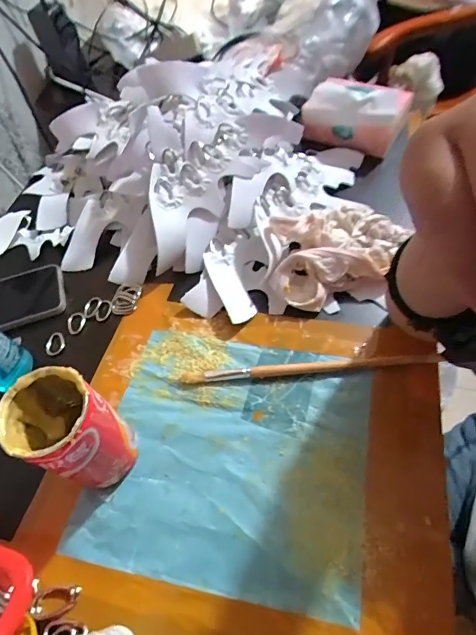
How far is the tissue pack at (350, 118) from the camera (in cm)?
57.0
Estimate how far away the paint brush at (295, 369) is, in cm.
39.0
